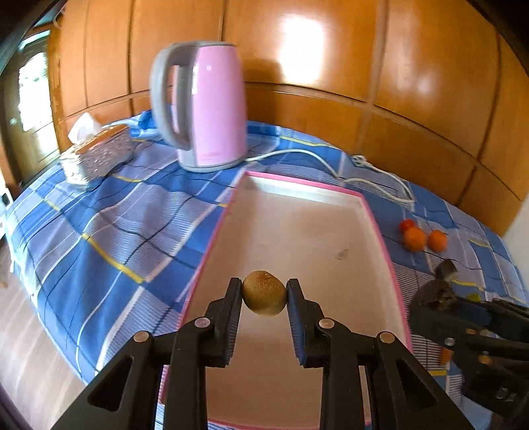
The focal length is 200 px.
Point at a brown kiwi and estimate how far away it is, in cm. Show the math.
Location: (264, 293)
Opposite edges: (264, 270), (264, 315)
Size in pixels = 315 - 270 = 45 px
Real size ≈ 2.6 cm
Distance = focal length * real size / size in pixels = 200 * 2.6 / 45 = 11.6 cm
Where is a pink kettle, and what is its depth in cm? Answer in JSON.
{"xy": [211, 103], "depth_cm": 26.4}
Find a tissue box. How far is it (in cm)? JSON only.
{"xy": [99, 155], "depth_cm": 29.6}
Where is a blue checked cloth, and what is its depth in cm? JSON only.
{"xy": [108, 232], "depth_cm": 21.7}
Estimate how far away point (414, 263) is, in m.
0.230
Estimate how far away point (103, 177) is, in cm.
32.7
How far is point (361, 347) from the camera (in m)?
0.065
